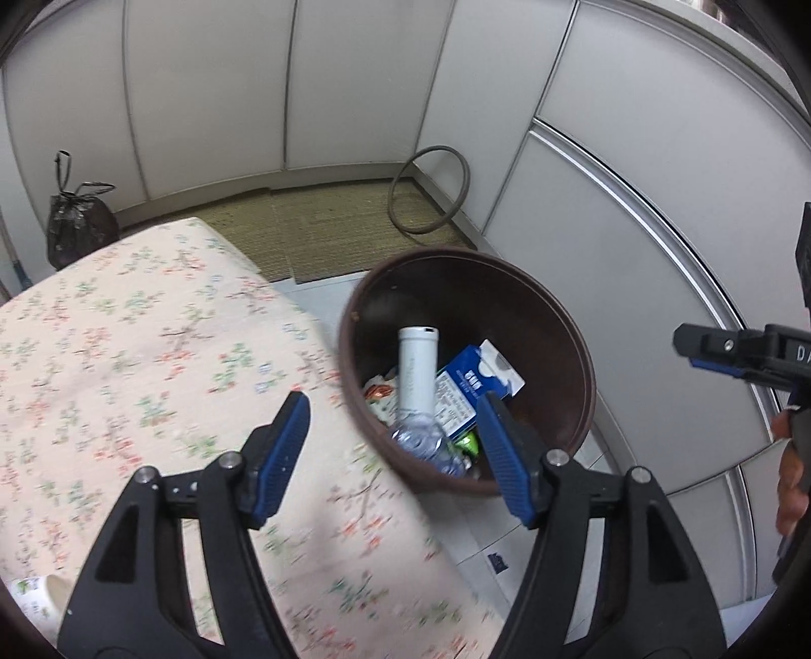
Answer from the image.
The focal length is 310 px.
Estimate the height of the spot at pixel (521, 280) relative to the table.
roughly 1.9cm
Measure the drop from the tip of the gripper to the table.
roughly 11.2cm
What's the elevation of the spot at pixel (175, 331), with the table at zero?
roughly 0.0cm
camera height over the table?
roughly 23.6cm
